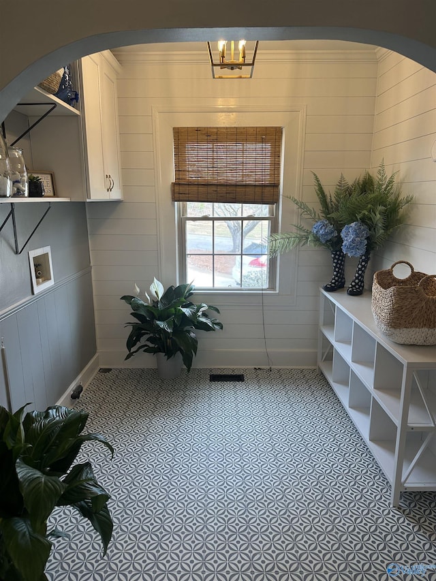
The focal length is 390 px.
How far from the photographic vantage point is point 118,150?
10.4 ft

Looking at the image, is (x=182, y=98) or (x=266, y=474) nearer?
(x=266, y=474)

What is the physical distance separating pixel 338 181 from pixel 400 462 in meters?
2.21

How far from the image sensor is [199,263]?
3533 millimetres

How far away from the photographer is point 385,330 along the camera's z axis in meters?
2.03

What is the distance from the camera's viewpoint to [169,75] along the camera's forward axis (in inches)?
122

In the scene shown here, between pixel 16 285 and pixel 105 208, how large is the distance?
4.34 feet

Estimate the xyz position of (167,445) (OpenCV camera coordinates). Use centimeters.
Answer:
(-33, 101, 251)

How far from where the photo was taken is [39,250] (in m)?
2.47

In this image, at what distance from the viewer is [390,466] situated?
2.12m

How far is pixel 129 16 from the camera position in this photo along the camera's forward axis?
3.44ft

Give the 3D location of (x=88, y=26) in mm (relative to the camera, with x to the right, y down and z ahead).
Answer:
(-352, -718, 1051)

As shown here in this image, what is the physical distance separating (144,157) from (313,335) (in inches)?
85.8

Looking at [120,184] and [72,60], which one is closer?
[72,60]

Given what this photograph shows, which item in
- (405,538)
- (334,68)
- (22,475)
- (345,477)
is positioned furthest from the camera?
(334,68)

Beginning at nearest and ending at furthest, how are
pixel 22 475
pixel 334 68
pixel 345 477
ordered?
pixel 22 475 < pixel 345 477 < pixel 334 68

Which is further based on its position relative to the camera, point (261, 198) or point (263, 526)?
point (261, 198)

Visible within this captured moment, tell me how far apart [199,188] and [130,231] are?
0.71 metres

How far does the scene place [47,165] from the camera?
247 cm

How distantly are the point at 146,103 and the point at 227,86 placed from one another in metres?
0.67

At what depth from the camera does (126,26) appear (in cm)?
105

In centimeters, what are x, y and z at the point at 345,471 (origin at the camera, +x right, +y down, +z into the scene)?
(75, 107, 227)

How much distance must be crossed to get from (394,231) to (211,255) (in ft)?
4.98
